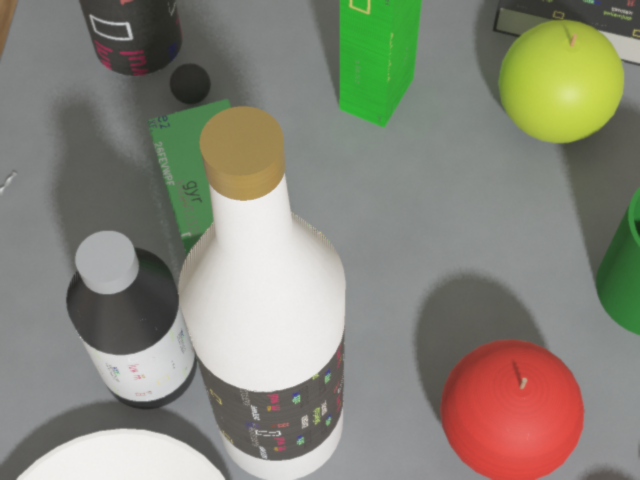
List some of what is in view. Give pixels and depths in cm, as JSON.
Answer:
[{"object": "bottle", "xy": [264, 306], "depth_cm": 43.1}]

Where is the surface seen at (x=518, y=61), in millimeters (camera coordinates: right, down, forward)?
(132, -118, 683)

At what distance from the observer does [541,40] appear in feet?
2.227

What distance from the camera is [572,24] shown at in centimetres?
68.7

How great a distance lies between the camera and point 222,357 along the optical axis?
0.457 metres

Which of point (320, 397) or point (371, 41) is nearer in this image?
point (320, 397)

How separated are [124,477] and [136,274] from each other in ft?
0.474

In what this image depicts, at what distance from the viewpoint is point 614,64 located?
67.8cm

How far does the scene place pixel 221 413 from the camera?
1.778ft

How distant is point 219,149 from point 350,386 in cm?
30.6

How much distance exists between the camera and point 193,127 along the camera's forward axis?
69.4 centimetres

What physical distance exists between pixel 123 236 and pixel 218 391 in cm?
9.4

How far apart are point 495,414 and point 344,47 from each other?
0.265 metres

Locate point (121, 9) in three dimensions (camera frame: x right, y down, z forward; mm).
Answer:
(-133, -155, 693)

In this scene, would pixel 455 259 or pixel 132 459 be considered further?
pixel 455 259

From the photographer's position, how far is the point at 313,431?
0.554 m

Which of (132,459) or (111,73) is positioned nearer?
(132,459)

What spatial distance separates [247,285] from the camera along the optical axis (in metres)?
0.424
